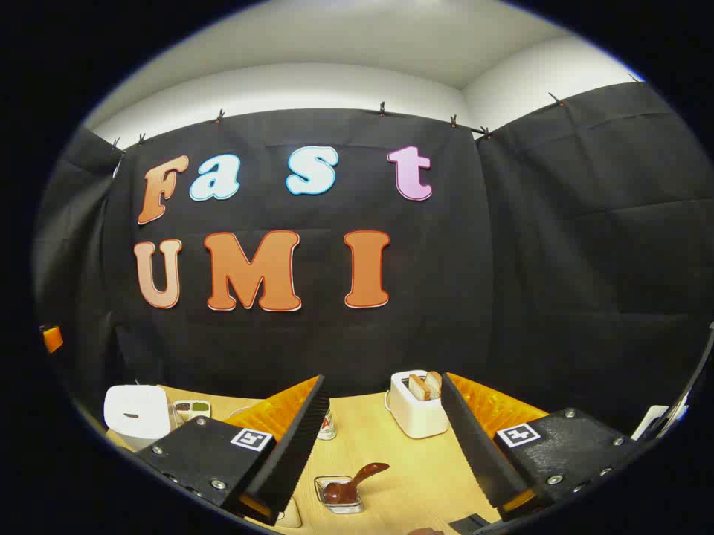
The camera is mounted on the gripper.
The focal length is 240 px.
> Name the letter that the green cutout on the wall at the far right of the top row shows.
It's a t, but it's pink or purple, not green.
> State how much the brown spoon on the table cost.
Can't tell its price from the photo.
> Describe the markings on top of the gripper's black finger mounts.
Each mount has a square black-and-white marker on it.
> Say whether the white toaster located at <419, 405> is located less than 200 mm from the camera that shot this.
No
